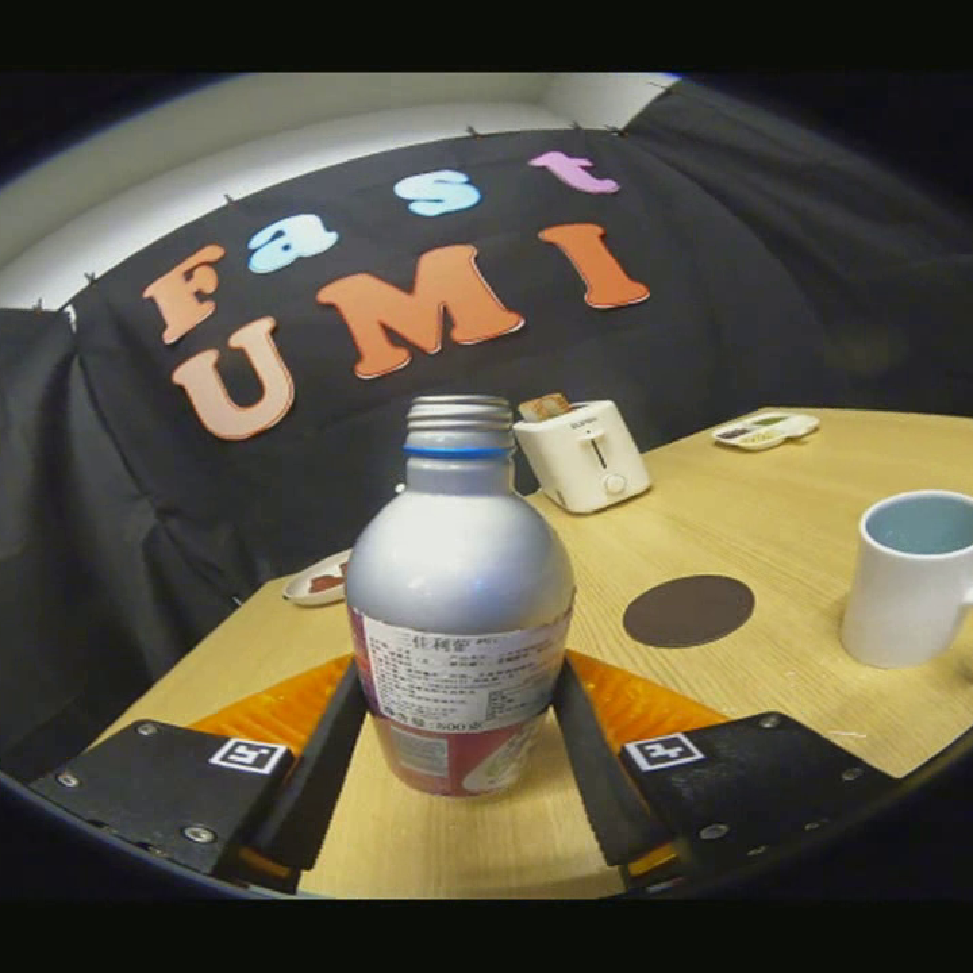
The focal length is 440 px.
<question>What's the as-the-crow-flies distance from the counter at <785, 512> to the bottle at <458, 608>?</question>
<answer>15 in</answer>
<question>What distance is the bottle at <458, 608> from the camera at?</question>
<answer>4 in</answer>
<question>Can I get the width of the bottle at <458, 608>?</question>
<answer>2 in</answer>
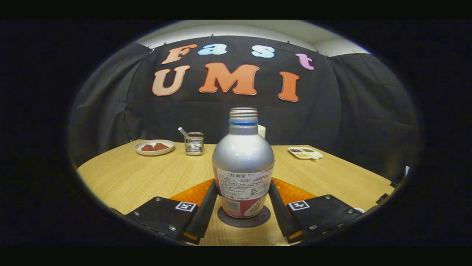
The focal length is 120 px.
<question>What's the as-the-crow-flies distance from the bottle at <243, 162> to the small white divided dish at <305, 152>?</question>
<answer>23 in</answer>
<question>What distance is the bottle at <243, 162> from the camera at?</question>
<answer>4 in</answer>
